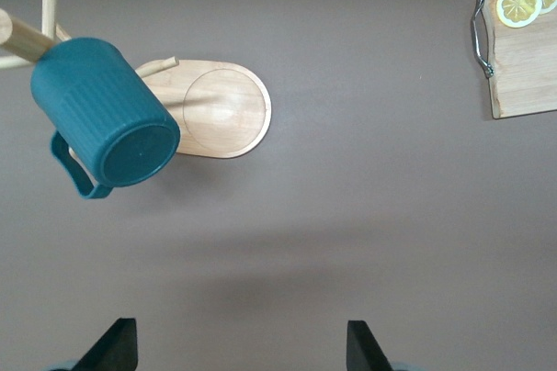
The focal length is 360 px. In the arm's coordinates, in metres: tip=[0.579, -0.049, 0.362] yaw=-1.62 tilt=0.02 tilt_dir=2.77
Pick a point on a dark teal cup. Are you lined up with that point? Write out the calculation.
Dark teal cup: pixel (104, 112)
Where the gripper would land: (260, 208)
Error right in the picture ≈ -0.102 m
Error up in the picture ≈ 0.112 m
Picture right, in the arm's axes = (cos(yaw), sin(yaw)) = (cos(-1.62), sin(-1.62)) = (-0.049, -0.999)
Picture up, in the arm's axes = (-sin(yaw), cos(yaw)) = (0.999, -0.049)
Move = error right × picture right + error up × picture up = -0.102 × (-0.049, -0.999) + 0.112 × (0.999, -0.049) = (0.117, 0.096) m
Target = tip + move = (0.579, -0.049) + (0.117, 0.096) = (0.696, 0.047) m
Distance to move = √(0.117² + 0.096²) = 0.151 m
Lined up (within 0.02 m)? 0.151 ≥ 0.02, so no
